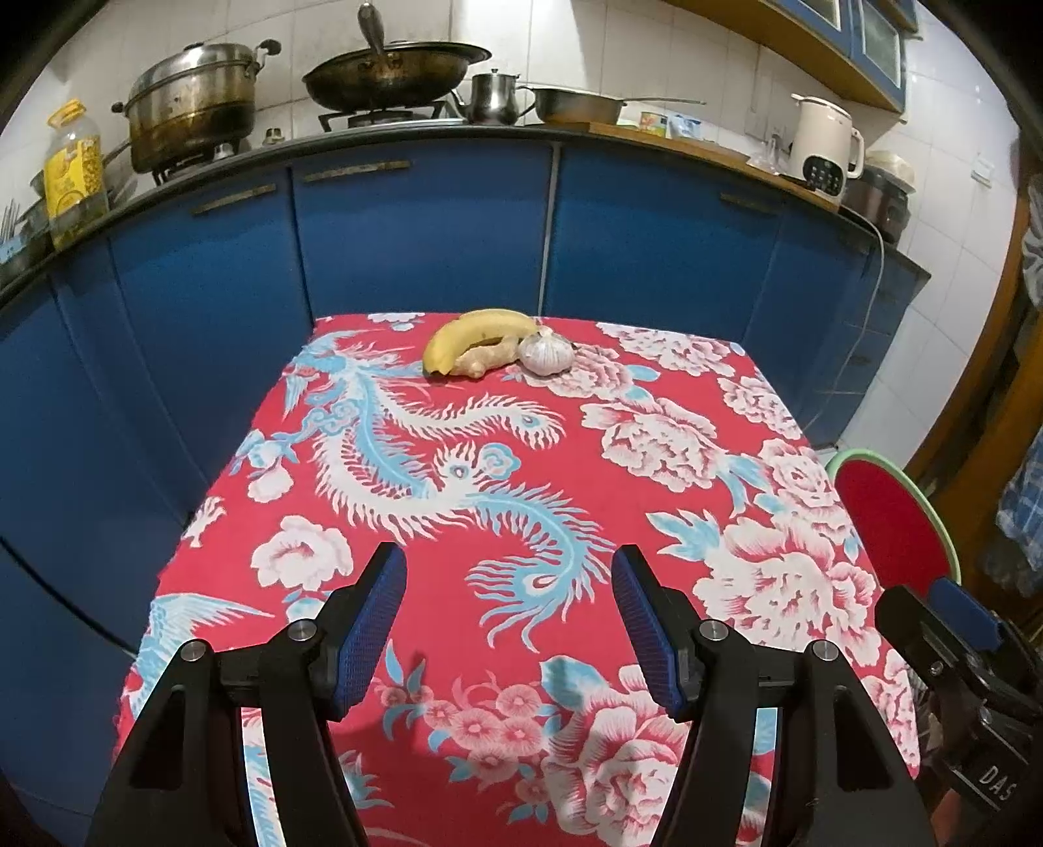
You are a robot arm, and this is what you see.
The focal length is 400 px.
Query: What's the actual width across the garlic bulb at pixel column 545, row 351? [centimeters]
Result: 4.9 centimetres.
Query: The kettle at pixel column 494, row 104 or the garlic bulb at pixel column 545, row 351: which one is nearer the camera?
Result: The garlic bulb.
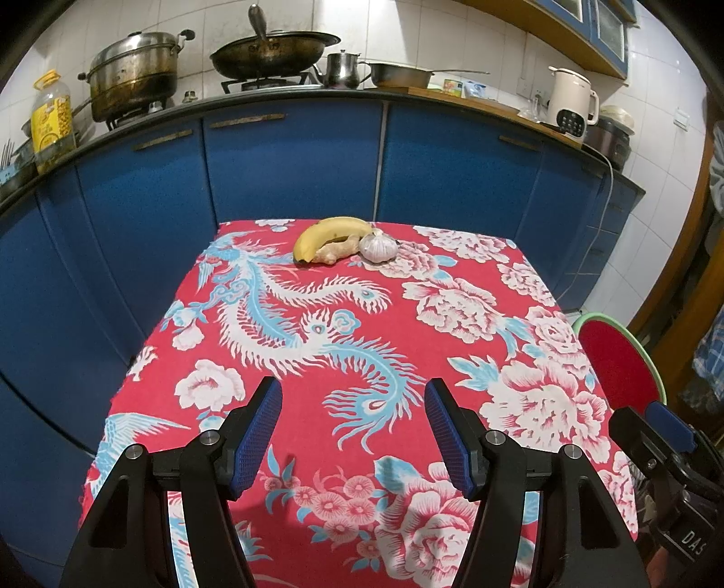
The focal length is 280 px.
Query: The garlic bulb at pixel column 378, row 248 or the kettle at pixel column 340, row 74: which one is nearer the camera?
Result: The garlic bulb.
